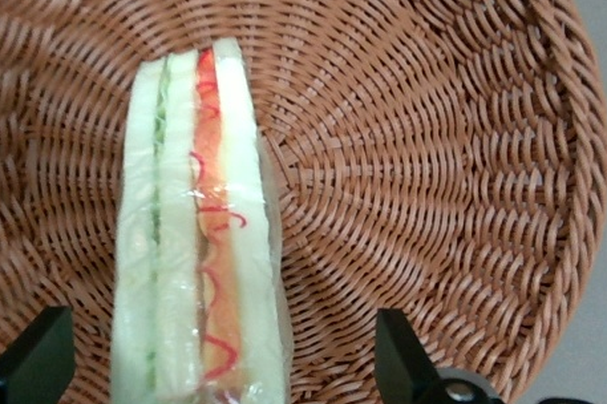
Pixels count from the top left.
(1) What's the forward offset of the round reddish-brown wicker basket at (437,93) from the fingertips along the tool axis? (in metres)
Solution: 0.09 m.
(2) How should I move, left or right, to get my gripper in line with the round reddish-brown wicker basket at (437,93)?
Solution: Right.
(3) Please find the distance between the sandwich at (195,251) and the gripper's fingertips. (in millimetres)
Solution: 24 mm.
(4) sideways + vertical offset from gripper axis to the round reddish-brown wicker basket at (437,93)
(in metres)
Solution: Right 0.09 m, then up 0.07 m.
